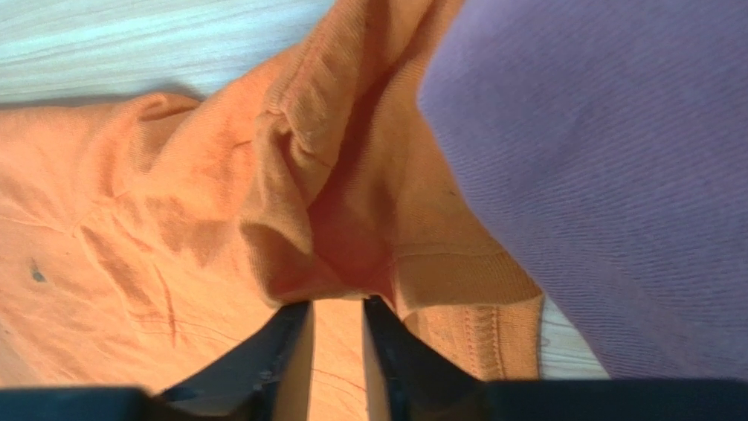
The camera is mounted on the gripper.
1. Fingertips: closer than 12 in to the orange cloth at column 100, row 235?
Yes.
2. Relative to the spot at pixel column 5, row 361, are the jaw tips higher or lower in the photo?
Higher.
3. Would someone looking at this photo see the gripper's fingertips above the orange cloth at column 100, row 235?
No.
